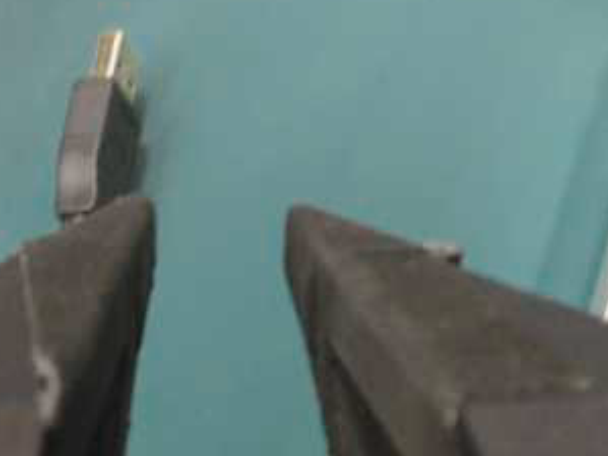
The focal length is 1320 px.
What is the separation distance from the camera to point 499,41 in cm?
29.1

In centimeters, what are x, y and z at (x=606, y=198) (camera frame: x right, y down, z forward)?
(6.2, -0.6, 27.8)

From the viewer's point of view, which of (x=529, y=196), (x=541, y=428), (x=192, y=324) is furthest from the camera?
(x=529, y=196)

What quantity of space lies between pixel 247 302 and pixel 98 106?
0.045 m

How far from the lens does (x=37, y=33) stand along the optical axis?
25.8 cm

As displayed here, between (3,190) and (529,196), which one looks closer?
(3,190)

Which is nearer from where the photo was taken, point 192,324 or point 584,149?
point 192,324

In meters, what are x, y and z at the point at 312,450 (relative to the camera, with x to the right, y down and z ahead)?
(0.001, 0.038, 0.230)

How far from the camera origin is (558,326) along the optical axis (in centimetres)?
9.6

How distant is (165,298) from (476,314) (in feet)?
0.465

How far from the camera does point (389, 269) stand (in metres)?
0.115

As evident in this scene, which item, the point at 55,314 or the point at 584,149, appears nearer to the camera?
the point at 55,314

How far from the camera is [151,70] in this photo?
261mm

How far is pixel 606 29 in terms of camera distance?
0.302 metres

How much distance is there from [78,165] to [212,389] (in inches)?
1.78

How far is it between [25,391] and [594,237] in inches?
8.09

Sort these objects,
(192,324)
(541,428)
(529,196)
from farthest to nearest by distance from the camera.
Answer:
(529,196)
(192,324)
(541,428)

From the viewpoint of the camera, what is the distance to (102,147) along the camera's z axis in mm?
226

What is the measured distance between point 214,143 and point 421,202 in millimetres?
43

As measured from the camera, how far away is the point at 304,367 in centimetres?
23.7

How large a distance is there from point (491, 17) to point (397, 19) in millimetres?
22

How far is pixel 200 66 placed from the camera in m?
0.265

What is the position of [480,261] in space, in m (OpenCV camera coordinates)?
(0.034, 0.006, 0.260)
